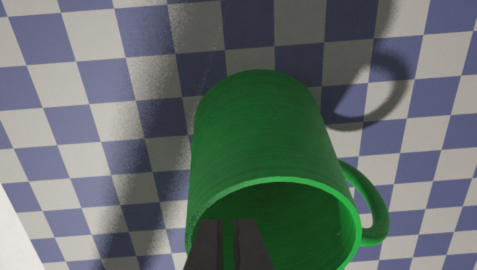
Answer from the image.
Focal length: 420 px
The left-right offset of the mug with respect to the end effector is 2.1 centimetres to the right.
The mug lies ahead of the gripper tips, along the gripper axis, by 7.4 centimetres.
Pixel (432,190) is positioned to the gripper's right.
The left/right displacement of pixel (45,76) relative to the tool tip is 11.4 centimetres to the left.
Pixel (32,182) has a depth from the camera of 31.3 centimetres.
In the pointing direction, the distance still to close between the jaws and pixel (432,190) is 16.1 centimetres.
